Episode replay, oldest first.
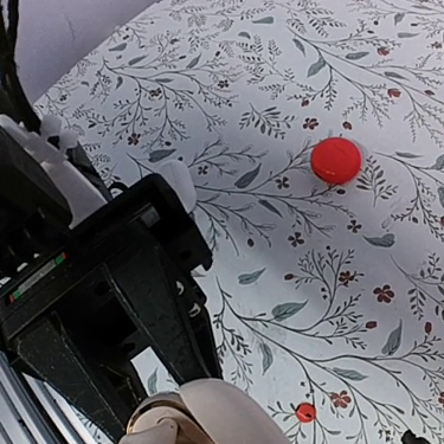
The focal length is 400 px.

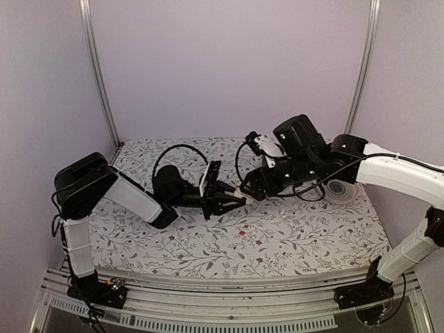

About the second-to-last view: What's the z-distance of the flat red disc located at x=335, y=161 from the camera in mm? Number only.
367

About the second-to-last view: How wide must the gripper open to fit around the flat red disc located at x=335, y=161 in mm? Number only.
50

